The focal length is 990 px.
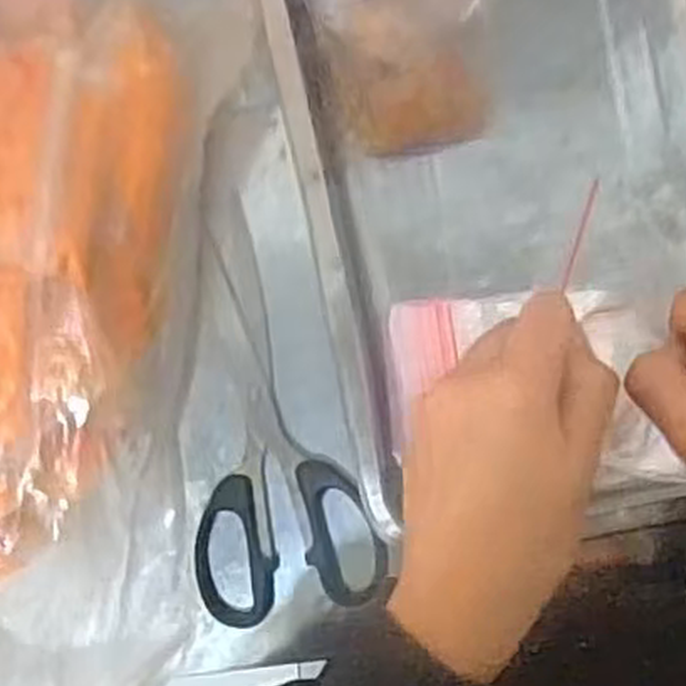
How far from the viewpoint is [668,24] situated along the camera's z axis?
0.458m

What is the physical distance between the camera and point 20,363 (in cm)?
42.8

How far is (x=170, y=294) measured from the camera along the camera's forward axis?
1.491 feet

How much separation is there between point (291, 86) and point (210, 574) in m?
0.220

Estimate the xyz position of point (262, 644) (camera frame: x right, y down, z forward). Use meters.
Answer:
(-0.038, 0.141, 0.457)

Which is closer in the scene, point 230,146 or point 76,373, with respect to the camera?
point 76,373

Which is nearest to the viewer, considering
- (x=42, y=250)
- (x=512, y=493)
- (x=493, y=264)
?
(x=512, y=493)

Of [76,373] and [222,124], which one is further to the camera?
[222,124]

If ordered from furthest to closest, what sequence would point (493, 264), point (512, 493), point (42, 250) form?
1. point (493, 264)
2. point (42, 250)
3. point (512, 493)

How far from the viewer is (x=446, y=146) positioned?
466 mm

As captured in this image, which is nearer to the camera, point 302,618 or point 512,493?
point 512,493

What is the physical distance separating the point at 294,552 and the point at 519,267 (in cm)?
17.0

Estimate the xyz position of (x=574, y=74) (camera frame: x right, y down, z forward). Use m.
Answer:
(0.107, -0.120, 0.471)

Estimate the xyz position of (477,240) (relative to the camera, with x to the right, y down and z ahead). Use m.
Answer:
(0.063, -0.046, 0.470)

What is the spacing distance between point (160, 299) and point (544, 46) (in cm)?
20.7

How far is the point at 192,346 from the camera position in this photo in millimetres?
476

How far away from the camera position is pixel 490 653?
0.296m

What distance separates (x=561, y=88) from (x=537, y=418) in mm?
221

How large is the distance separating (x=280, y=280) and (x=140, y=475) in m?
0.112

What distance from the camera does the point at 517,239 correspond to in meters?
0.467

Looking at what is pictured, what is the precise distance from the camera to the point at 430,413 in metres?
0.309

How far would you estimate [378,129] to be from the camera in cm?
46.2

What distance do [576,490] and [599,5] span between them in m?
0.260
